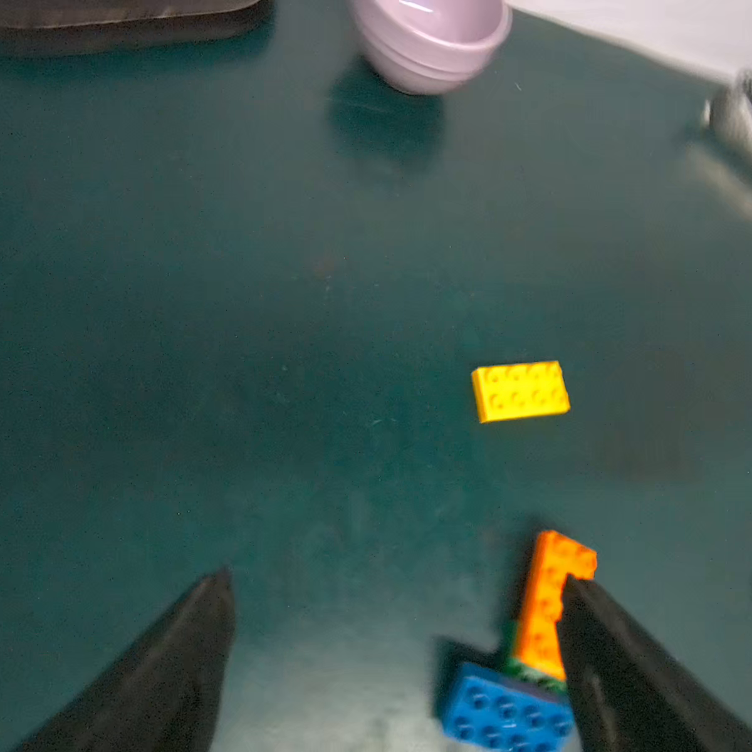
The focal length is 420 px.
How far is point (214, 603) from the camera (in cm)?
9.3
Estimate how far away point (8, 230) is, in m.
0.215
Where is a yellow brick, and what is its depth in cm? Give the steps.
Position in the image: (523, 390)
Opposite edges: (517, 364), (523, 417)
Span in pixels = √((523 - 517)² + (417 - 364)²) = 53 px
Physical span ≈ 3.5 cm
Depth = focal length · physical span / span in pixels = 420 · 3.5 / 53 = 27.7 cm
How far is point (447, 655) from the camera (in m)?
0.225
